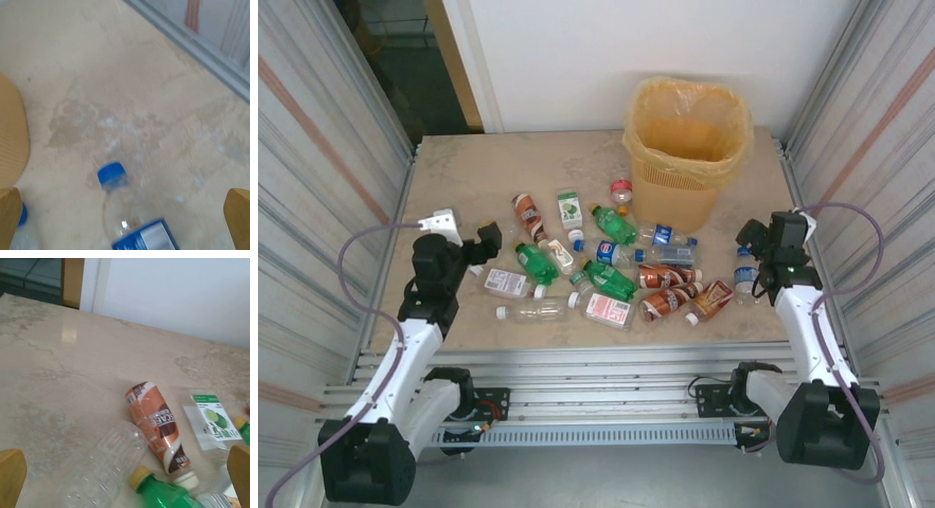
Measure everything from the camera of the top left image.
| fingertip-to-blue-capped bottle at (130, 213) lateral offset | Right by 0.9 centimeters. |
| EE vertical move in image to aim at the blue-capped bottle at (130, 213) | Down. |
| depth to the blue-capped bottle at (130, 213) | 23.3 centimeters. |
